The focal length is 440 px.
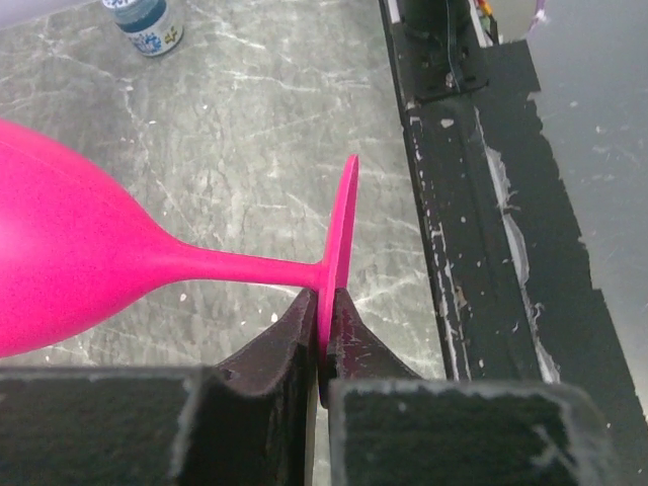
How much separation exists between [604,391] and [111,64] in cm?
64.2

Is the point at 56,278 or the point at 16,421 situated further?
the point at 56,278

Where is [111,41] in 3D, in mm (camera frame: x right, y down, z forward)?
(-284, -271, 598)

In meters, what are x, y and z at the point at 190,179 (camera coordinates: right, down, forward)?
(-0.138, -0.066, 0.461)

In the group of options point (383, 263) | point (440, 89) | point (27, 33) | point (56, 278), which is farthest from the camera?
point (27, 33)

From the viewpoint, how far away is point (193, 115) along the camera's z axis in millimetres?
497

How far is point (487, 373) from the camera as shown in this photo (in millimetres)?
310

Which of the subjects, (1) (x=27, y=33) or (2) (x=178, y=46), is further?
(1) (x=27, y=33)

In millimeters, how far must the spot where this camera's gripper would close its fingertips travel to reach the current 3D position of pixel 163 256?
54

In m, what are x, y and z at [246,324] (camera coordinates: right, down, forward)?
(-0.066, 0.070, 0.379)

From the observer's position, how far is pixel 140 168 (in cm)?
48.8

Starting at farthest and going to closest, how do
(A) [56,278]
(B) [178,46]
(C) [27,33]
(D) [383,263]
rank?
1. (C) [27,33]
2. (B) [178,46]
3. (D) [383,263]
4. (A) [56,278]

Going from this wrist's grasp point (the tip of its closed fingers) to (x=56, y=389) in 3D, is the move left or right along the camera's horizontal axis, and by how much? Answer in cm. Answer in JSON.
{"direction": "left", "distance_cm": 2.2}

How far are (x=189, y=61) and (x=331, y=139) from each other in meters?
0.23

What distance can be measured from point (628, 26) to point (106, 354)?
1.855 ft

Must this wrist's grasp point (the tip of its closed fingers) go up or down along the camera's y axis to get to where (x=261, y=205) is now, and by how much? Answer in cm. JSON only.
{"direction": "up", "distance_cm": 5.5}

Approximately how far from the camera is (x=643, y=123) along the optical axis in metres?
0.35

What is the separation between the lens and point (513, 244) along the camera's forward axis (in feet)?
1.11

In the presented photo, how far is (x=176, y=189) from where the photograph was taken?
0.46 m

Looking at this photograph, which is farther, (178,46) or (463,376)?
(178,46)

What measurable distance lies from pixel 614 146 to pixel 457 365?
0.22 meters

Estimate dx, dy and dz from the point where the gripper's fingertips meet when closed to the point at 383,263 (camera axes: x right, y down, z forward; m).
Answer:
(0.048, -0.001, 0.216)

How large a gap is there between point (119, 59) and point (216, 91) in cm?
17.3

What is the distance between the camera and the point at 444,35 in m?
0.42

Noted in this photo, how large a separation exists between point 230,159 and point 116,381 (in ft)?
1.44

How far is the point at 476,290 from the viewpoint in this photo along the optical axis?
1.100 ft

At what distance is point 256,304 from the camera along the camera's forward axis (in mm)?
384
